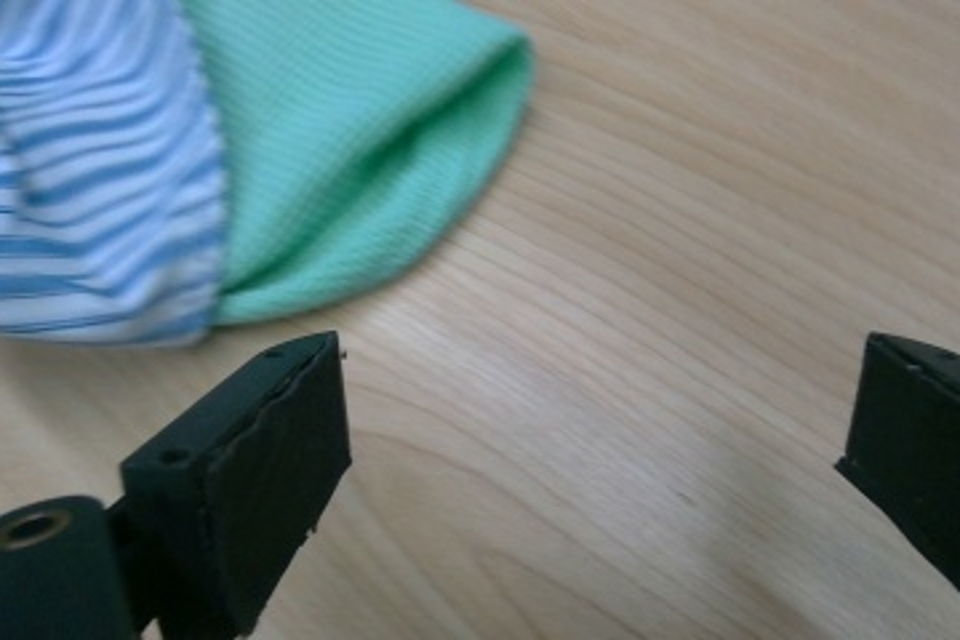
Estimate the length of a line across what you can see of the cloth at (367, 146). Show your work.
Physical size: about 7.2 cm
Endpoints: (227, 161), (514, 132)
Size in pixels = sqrt((514 - 227)^2 + (161 - 132)^2) = 288 px
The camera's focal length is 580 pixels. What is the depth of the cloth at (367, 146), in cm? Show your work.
Depth = focal length * physical size / size in pixels = 580 * 7.2 / 288 = 14.5 cm
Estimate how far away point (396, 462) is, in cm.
12.3
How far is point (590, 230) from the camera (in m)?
0.15
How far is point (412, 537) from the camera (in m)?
0.12
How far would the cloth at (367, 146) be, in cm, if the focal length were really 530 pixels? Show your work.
Depth = focal length * physical size / size in pixels = 530 * 7.2 / 288 = 13.2 cm
